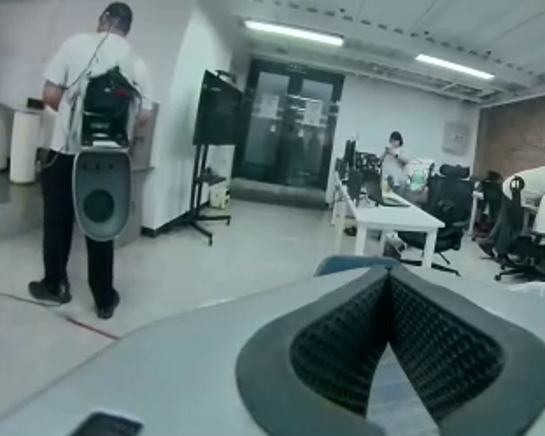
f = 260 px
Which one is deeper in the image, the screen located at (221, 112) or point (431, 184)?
The screen located at (221, 112).
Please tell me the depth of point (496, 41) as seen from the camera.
About 186.2 cm.
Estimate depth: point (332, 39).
About 242.1 cm.
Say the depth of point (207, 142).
About 271.8 cm.
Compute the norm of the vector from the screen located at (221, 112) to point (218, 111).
About 9.8 cm.
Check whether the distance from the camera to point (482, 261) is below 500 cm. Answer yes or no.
Yes.
